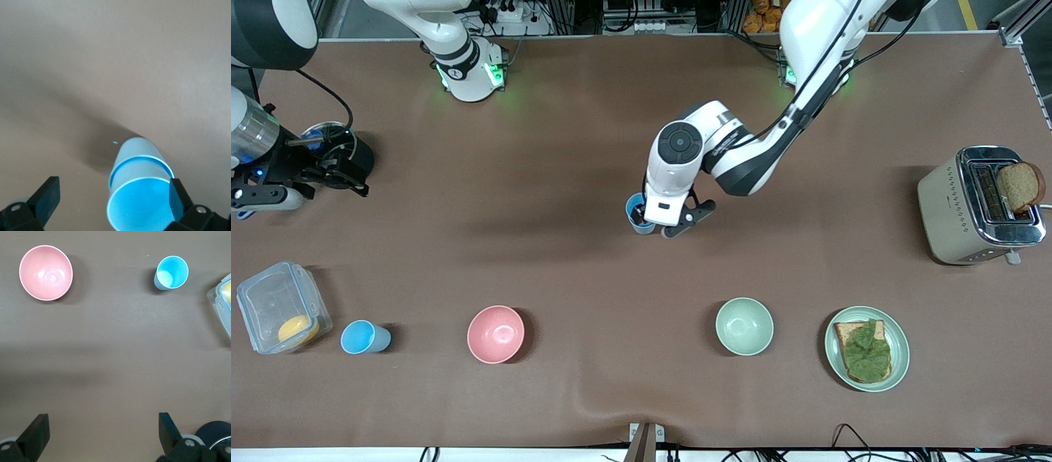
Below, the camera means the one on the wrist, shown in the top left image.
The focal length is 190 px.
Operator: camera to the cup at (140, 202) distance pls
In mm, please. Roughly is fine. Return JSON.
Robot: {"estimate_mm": 200}
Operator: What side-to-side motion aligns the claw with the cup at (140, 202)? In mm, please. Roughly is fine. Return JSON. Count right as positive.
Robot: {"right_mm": 25}
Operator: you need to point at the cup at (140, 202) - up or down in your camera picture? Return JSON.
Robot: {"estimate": "down"}
